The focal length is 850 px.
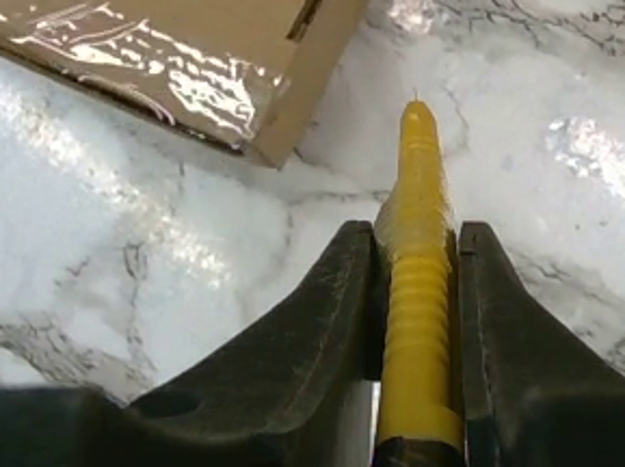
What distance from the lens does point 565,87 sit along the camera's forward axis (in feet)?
0.918

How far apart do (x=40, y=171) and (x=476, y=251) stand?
0.744ft

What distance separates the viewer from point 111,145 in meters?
0.312

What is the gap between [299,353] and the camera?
94mm

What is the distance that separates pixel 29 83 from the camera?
315 millimetres

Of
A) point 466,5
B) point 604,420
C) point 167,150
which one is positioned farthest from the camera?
point 167,150

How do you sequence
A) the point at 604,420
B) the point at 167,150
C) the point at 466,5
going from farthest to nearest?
the point at 167,150 → the point at 466,5 → the point at 604,420

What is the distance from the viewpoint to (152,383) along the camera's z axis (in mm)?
317

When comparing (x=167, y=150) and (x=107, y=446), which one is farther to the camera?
(x=167, y=150)

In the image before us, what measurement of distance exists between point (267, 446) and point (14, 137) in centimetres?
28.2

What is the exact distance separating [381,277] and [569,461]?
0.312 feet

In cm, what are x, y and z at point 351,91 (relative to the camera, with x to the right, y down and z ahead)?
(1.4, -4.9, 29.4)

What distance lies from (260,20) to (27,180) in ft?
0.406

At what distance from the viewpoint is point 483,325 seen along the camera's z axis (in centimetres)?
9.8

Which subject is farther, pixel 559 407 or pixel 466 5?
pixel 466 5

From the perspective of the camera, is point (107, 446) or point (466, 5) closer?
point (107, 446)

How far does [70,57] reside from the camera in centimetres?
24.2

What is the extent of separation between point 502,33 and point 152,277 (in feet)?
0.489

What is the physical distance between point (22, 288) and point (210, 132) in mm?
120

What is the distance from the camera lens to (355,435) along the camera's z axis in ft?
0.337

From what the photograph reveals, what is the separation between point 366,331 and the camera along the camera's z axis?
0.370 feet

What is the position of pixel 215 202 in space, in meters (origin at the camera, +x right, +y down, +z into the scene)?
(-0.033, -0.012, 0.307)

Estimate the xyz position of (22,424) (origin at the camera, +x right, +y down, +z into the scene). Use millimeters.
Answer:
(-12, 8, 38)
